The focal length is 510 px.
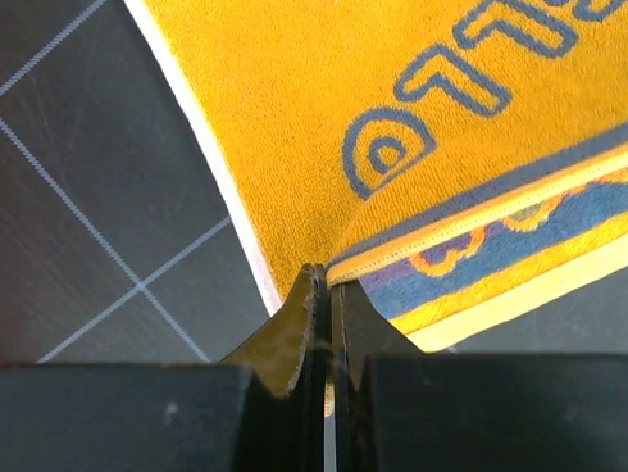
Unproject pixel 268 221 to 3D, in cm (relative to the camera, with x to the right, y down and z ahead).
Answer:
(-1.7, -0.6, 18.8)

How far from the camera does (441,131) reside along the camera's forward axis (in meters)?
0.172

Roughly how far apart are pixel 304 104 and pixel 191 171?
69 millimetres

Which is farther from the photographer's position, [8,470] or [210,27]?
[210,27]

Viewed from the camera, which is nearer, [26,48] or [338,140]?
[338,140]

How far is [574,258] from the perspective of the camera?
22.7 cm

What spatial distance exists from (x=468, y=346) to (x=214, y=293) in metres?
0.128

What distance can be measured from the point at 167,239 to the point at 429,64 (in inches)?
5.67

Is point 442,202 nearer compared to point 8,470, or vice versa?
point 8,470

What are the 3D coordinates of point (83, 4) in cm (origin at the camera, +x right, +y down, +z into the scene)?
(-10.0, -10.0, 21.9)

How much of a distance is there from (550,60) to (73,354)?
257 mm

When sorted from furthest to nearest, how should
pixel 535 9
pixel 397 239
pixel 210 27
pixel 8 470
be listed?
1. pixel 210 27
2. pixel 535 9
3. pixel 397 239
4. pixel 8 470

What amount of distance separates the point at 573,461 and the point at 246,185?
173 mm

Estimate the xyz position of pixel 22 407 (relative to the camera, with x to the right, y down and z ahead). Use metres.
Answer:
(-0.019, 0.011, 0.034)

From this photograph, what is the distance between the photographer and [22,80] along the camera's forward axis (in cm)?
23.0

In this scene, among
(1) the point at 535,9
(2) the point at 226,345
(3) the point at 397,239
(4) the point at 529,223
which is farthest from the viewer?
(2) the point at 226,345

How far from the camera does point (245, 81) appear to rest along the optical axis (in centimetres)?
20.1

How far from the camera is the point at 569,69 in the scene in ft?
0.530

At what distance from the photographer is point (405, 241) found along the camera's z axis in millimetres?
137

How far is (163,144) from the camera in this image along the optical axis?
9.14 inches

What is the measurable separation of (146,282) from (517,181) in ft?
0.595

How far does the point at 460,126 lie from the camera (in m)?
0.170

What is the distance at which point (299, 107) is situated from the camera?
196 millimetres
